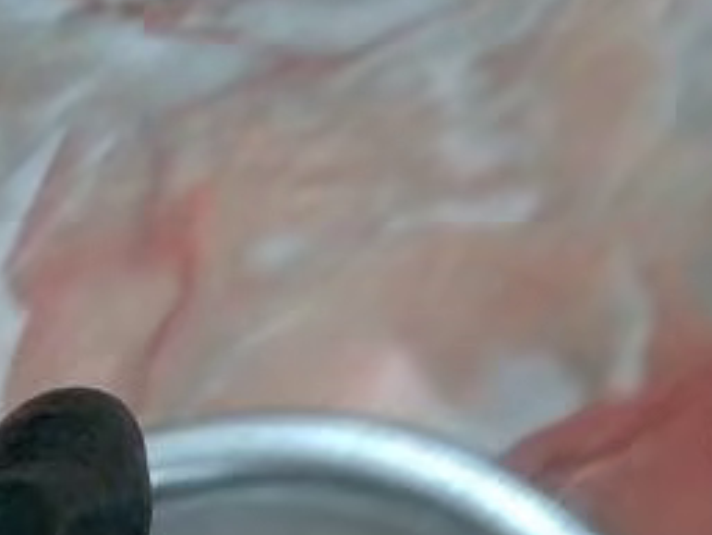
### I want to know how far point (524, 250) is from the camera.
Its depth is about 21.3 cm.

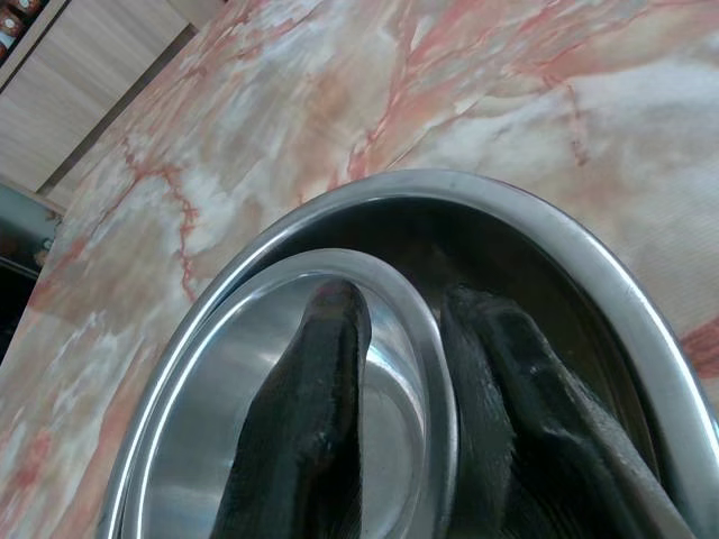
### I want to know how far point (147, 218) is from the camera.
Its depth is about 41.3 cm.

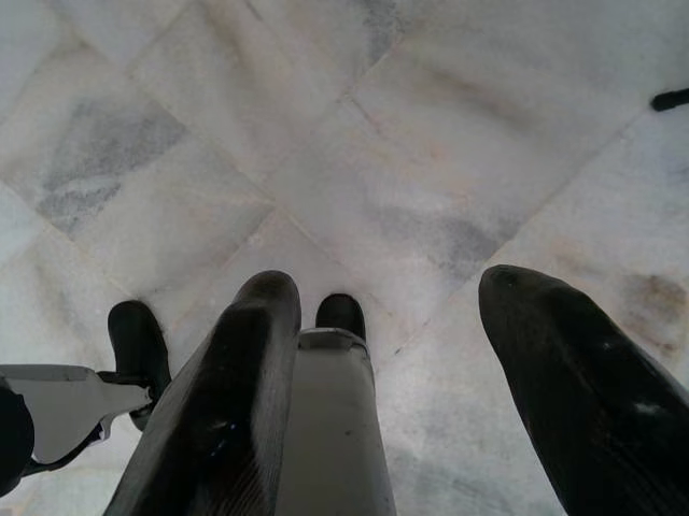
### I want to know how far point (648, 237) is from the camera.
Its depth is about 61.4 cm.

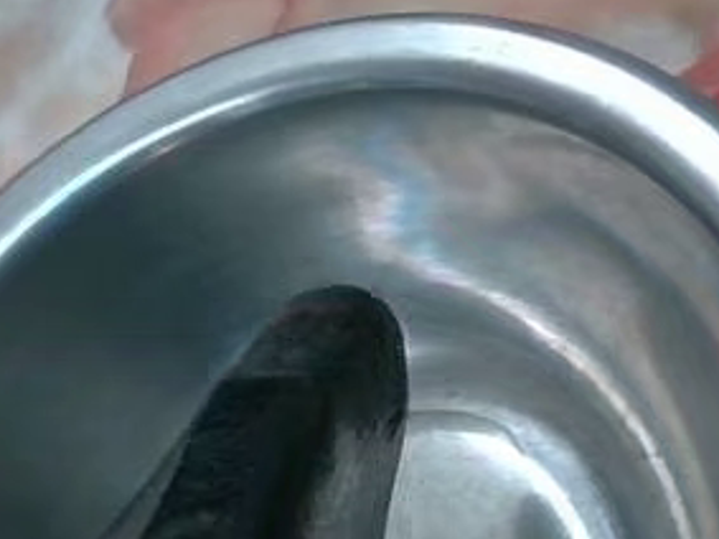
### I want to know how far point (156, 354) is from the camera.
Its depth is about 14.4 cm.

